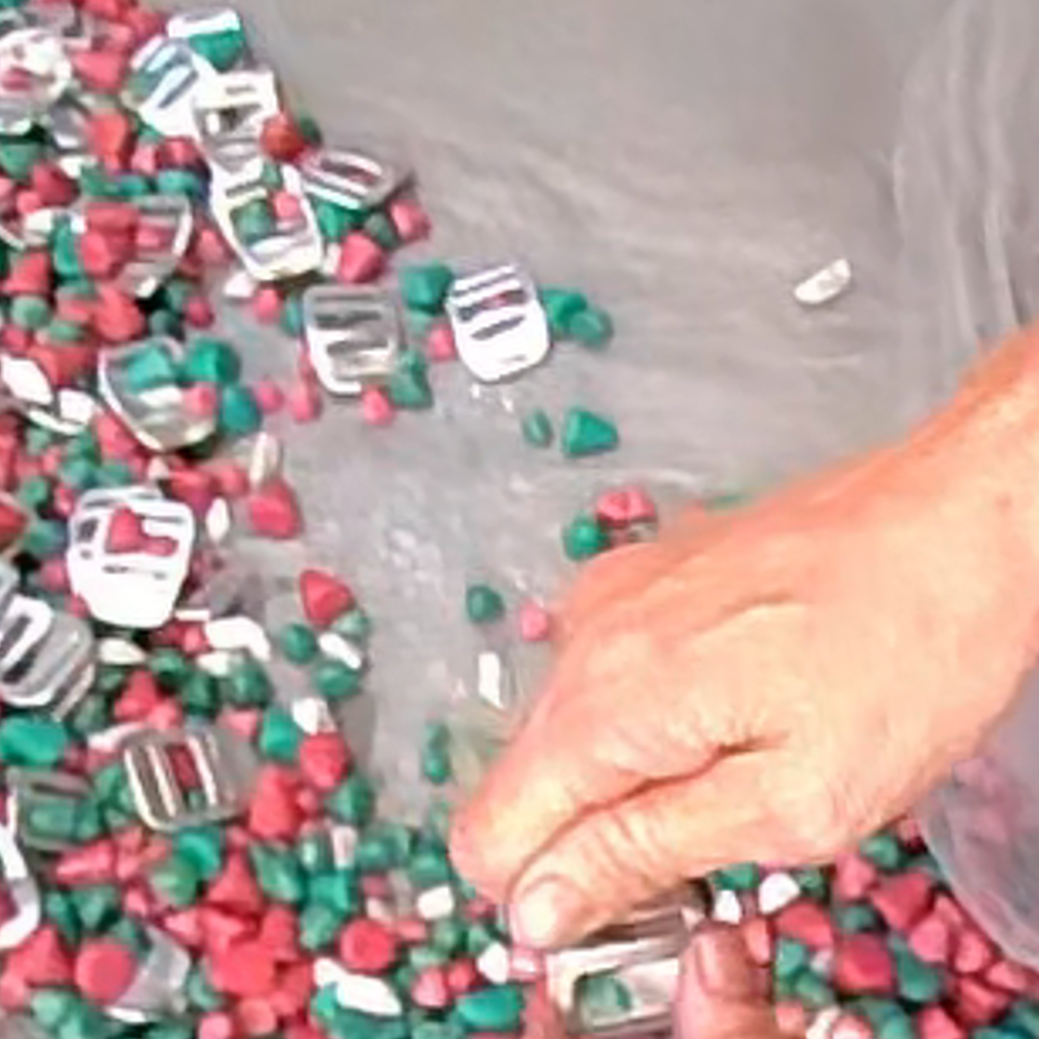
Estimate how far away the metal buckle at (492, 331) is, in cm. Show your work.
Endpoints: (483, 269), (515, 378)
True size ≈ 3.6 cm
Size in pixels = √((515 − 483)² + (378 − 269)²) = 114 px
Focal length ≈ 1980 px
Distance from the camera = focal length × true size ÷ size in pixels = 1980 × 3.6 ÷ 114 = 62.5 cm
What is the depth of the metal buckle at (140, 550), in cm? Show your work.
Endpoints: (132, 486), (132, 630)
True size ≈ 4.2 cm
Size in pixels = 630 − 486 = 144 px
Distance from the camera = focal length × true size ÷ size in pixels = 1980 × 4.2 ÷ 144 = 57.8 cm
